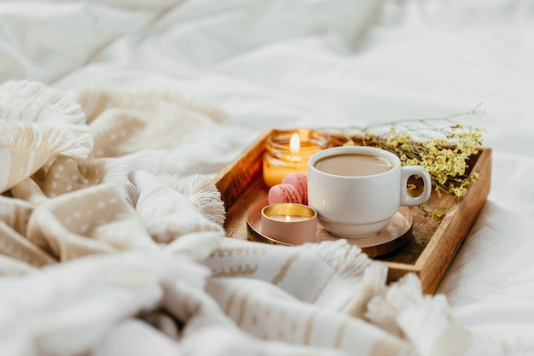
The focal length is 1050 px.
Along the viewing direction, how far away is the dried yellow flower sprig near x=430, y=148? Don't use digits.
one hundred seven centimetres
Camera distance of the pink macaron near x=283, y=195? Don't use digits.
one hundred three centimetres
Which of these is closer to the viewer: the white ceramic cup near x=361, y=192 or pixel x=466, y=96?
the white ceramic cup near x=361, y=192
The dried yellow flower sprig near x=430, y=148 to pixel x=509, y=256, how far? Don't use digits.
fourteen centimetres
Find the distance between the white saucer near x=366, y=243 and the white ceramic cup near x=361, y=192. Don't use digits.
five centimetres
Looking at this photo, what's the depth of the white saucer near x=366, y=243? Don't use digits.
ninety-eight centimetres
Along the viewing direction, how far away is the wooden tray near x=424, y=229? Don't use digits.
one hundred three centimetres
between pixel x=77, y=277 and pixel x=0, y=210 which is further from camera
pixel x=0, y=210
